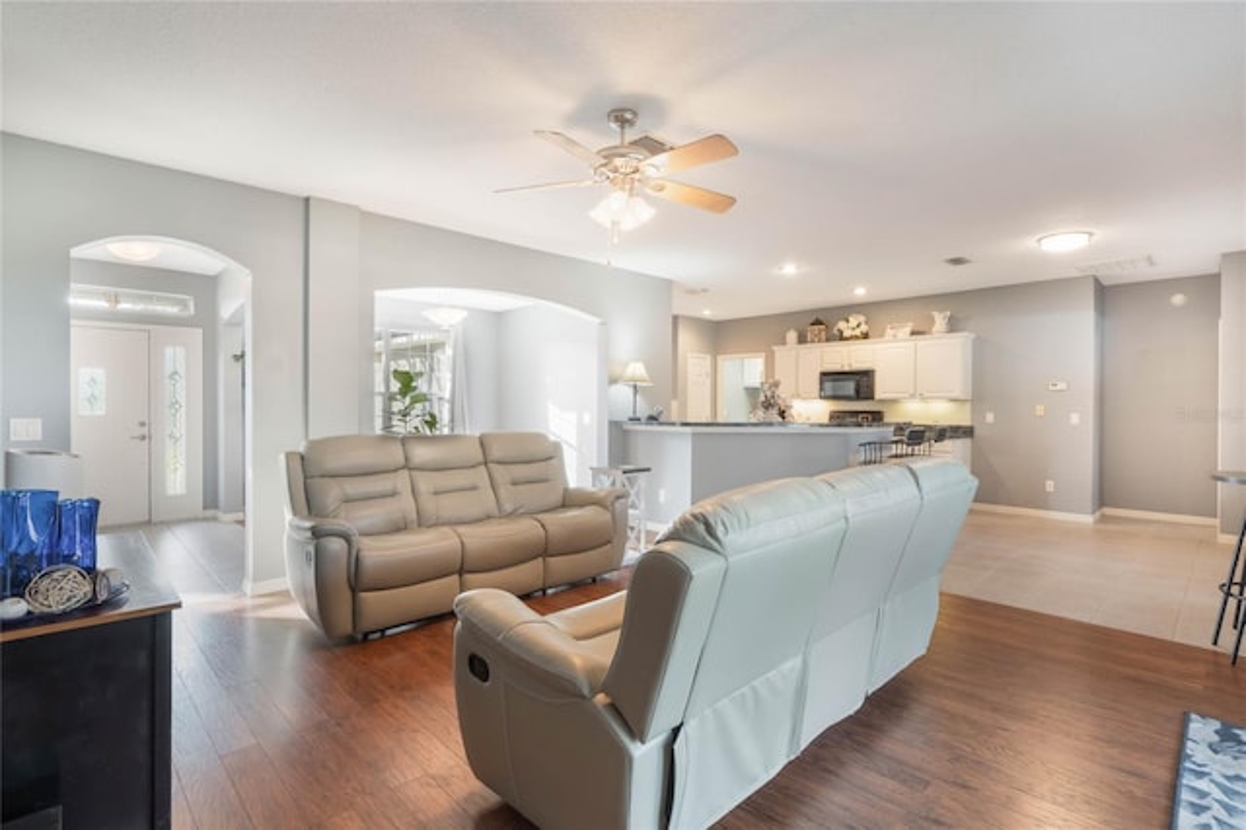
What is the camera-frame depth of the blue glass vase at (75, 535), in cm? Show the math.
Edge pixels: (89, 497), (85, 570)
Real size across the view ≈ 17.5 cm
Size in pixels = √((89 − 85)² + (570 − 497)²) = 73 px
Focal length ≈ 620 px
Distance = focal length × real size / size in pixels = 620 × 17.5 / 73 = 148.6 cm
